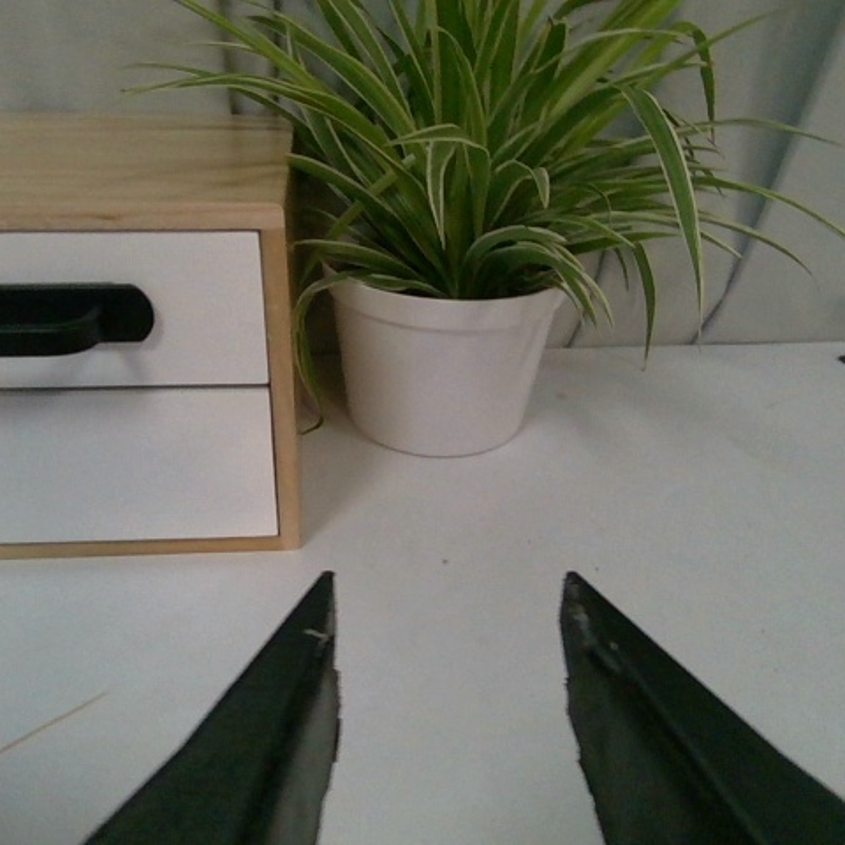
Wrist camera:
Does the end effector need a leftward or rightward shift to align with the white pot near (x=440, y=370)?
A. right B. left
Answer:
A
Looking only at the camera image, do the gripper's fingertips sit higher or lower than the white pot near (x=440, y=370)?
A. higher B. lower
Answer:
B
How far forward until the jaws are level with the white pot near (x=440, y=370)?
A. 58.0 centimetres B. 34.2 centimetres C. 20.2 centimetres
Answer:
B
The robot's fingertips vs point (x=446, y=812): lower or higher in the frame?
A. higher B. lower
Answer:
A
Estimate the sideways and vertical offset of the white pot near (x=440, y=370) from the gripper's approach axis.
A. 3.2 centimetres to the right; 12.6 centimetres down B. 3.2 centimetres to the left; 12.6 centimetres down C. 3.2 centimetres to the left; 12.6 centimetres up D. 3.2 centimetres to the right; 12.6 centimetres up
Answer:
A
